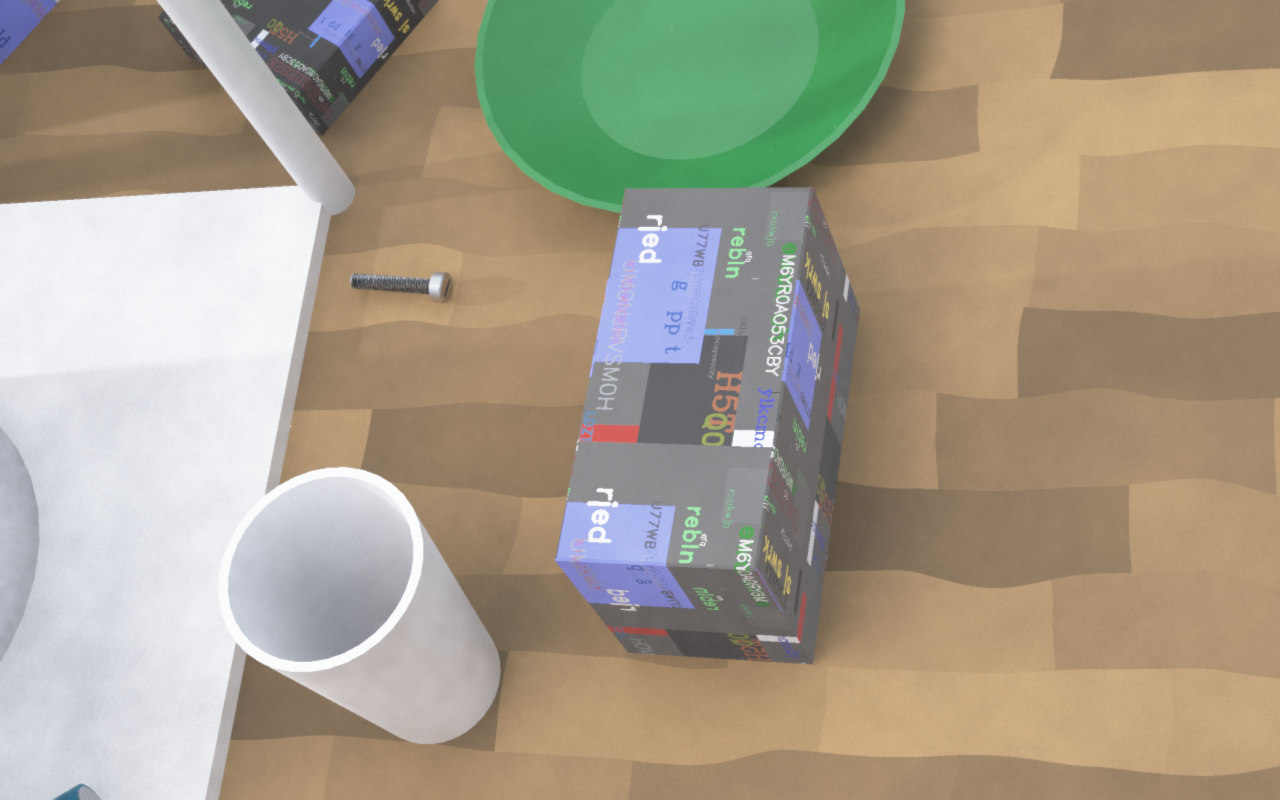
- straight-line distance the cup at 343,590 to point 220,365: 13.6 centimetres
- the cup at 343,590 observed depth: 70.9 centimetres
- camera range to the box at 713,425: 65.5 centimetres
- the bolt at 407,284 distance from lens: 80.2 centimetres
